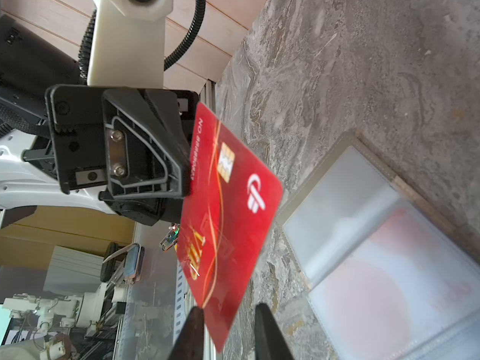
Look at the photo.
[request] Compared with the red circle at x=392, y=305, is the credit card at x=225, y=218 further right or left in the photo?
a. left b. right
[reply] a. left
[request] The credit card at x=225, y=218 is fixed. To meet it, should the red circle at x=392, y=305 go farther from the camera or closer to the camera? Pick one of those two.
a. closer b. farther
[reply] a. closer
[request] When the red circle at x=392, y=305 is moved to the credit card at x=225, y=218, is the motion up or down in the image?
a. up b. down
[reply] a. up
